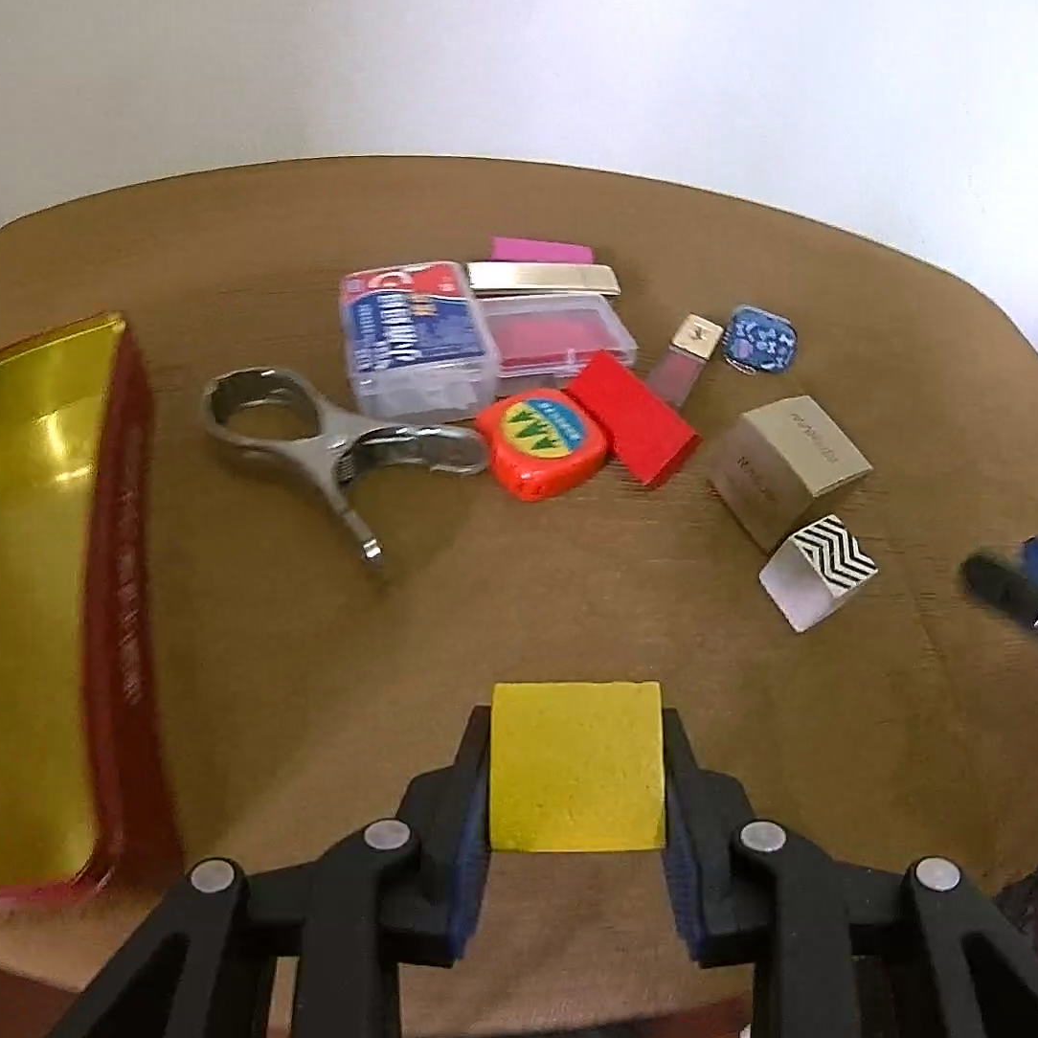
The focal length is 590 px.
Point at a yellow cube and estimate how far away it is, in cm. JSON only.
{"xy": [578, 766], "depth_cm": 9.5}
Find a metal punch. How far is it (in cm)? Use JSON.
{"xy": [316, 447], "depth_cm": 20.7}
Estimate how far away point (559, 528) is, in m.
0.231
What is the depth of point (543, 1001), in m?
0.139
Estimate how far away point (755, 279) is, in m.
0.387
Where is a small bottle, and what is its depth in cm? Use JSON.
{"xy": [690, 349], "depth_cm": 28.7}
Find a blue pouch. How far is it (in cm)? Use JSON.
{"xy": [760, 340], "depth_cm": 30.3}
